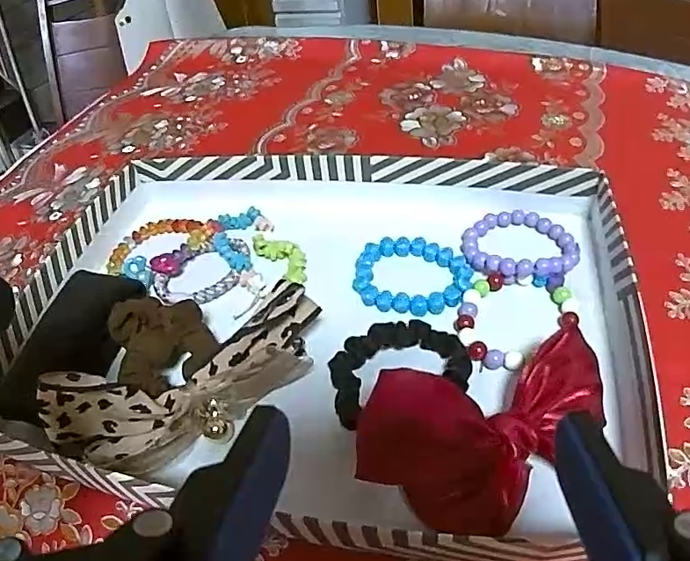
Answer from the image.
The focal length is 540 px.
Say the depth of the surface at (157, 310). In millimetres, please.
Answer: 277 millimetres
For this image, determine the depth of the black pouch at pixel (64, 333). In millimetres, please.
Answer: 260 millimetres
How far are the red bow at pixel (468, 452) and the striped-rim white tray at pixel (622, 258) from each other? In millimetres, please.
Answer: 131 millimetres
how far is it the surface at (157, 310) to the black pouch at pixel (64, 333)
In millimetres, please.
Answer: 54 millimetres
